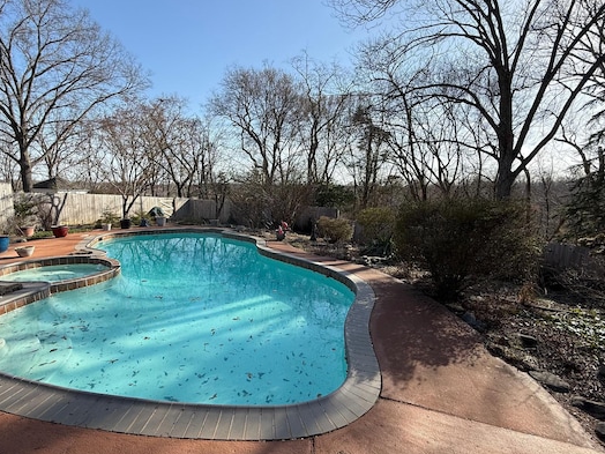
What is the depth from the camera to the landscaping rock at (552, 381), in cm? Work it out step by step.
Opposite edges: (528, 371), (569, 391)
Actual size across the view ~ 42.5 cm
Size in the image = sqrt((569 - 528)**2 + (391 - 371)**2) = 46 px
Focal length ~ 310 px
Distance from the camera = focal length * actual size / size in the image = 310 * 42.5 / 46 = 286.4 cm
